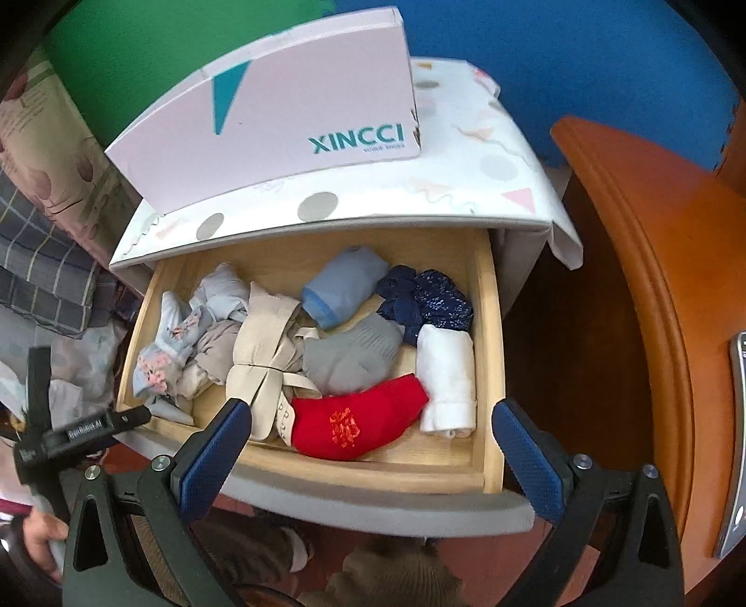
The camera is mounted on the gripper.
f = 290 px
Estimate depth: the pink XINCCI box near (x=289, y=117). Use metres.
0.164 m
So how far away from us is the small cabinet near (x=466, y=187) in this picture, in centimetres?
18.1 cm
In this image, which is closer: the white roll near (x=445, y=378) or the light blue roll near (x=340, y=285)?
the white roll
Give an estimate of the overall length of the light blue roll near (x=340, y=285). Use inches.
3.8 in
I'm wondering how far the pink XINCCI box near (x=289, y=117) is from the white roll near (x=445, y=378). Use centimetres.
23.7 cm
